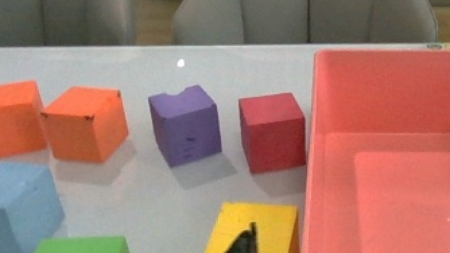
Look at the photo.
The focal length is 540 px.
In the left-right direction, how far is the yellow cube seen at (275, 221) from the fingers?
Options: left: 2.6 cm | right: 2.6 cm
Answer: left: 2.6 cm
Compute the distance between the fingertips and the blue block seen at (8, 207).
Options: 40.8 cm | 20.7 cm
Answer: 40.8 cm
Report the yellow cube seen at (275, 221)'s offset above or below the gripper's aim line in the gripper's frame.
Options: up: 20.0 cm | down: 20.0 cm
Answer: down: 20.0 cm
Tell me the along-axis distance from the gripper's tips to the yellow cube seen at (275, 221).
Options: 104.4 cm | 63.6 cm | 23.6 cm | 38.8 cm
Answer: 23.6 cm
